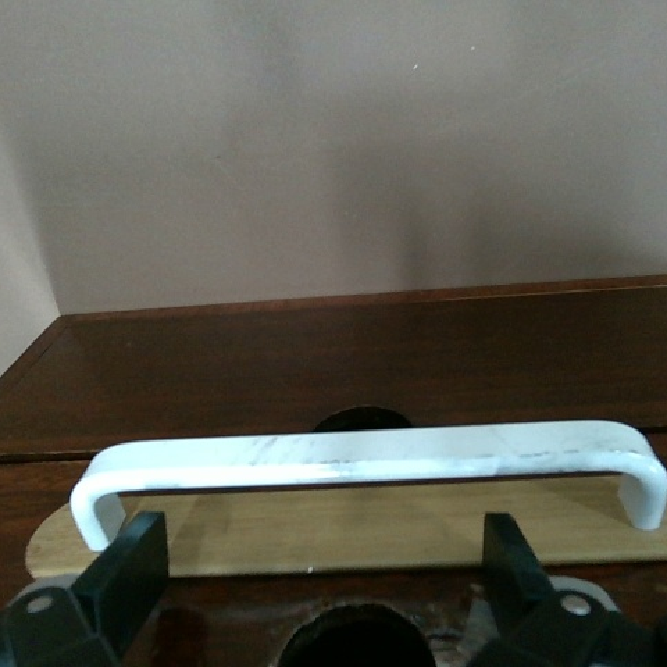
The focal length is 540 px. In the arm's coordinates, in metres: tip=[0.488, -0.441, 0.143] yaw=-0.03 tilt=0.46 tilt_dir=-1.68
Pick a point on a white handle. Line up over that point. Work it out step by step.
White handle: at (544, 448)
Where the gripper would land: (339, 396)
Gap right in the image ≈ 0.058 m
Gap up in the image ≈ 0.045 m (as if seen from straight overhead; perspective puts the point's pixel below the landing spot)
Image right, in the arm's axes = (cos(yaw), sin(yaw)) = (cos(-0.03), sin(-0.03)) = (1.000, -0.030)
Image up, in the arm's axes = (-sin(yaw), cos(yaw)) = (0.030, 1.000)
Move = gap right * image right + gap up * image up = 0.058 * (1.000, -0.030) + 0.045 * (0.030, 1.000) = (0.059, 0.043) m
Target = tip + move = (0.488, -0.441) + (0.059, 0.043) = (0.547, -0.398) m
Distance to move = sqrt(0.059^2 + 0.043^2) = 0.073 m
Lined up before the move (within 0.02 m)? 0.073 >= 0.02, so no
